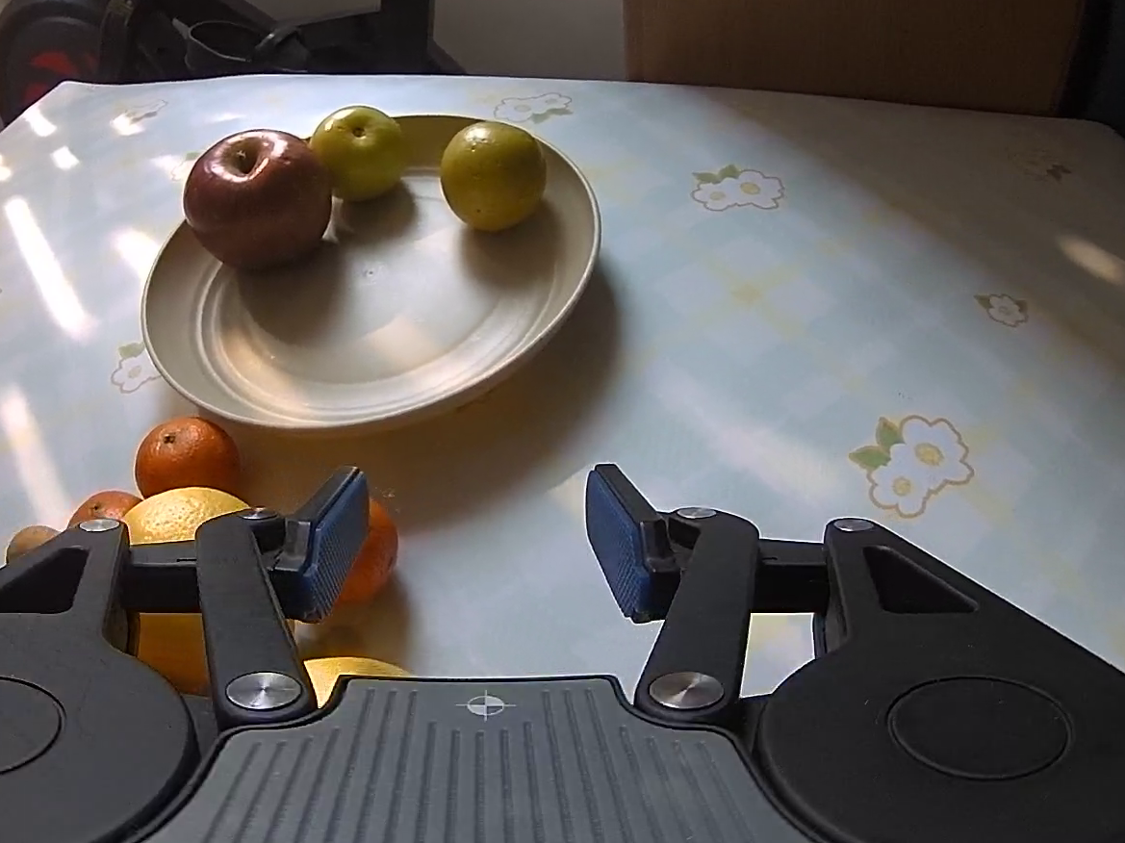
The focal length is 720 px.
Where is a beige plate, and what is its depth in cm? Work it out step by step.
Position in the image: (411, 310)
Edges: (173, 386), (588, 183)
Apparent size = sqrt((588 - 173)^2 + (386 - 183)^2) = 462 px
Real size ≈ 18.8 cm
Depth = focal length * real size / apparent size = 720 * 18.8 / 462 = 29.3 cm
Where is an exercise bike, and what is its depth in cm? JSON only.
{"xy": [106, 6], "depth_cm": 84.9}
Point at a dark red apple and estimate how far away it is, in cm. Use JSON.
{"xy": [261, 192], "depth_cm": 28.9}
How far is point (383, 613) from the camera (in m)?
0.209
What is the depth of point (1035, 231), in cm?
27.9
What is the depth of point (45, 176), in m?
0.460
